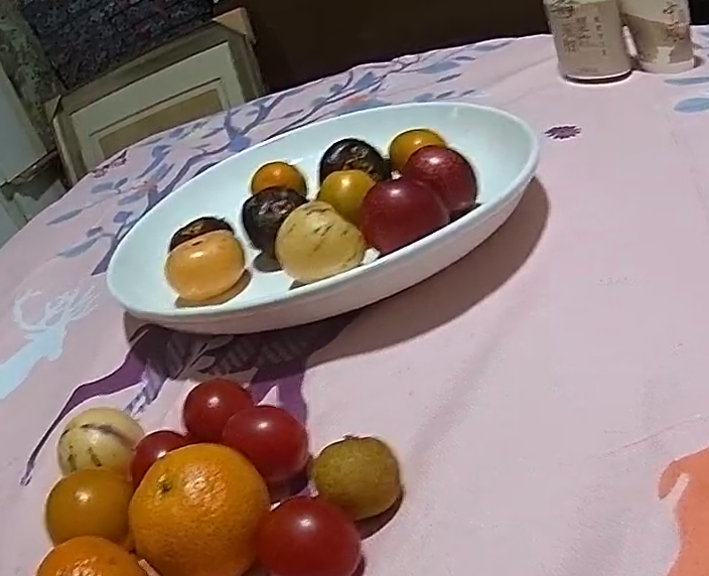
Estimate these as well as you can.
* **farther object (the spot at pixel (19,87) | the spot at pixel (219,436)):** the spot at pixel (19,87)
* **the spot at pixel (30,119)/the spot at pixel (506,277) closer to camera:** the spot at pixel (506,277)
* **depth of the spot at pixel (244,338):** 309 mm
